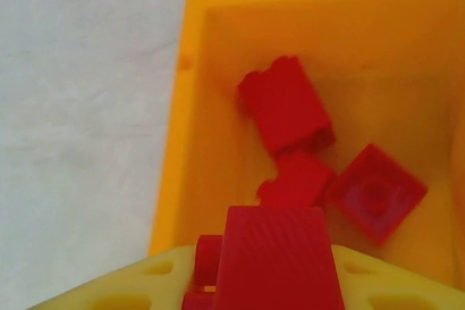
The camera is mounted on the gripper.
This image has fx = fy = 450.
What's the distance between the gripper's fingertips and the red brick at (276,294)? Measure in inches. About 1.1 inches
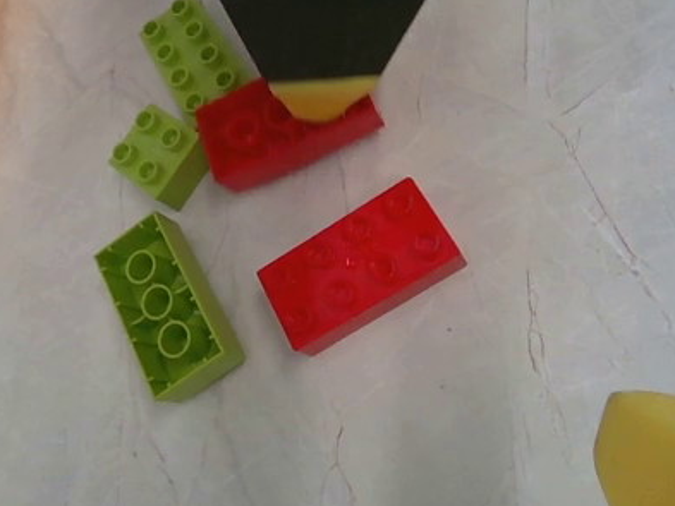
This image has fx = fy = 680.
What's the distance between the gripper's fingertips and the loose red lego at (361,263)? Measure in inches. About 5.4 inches
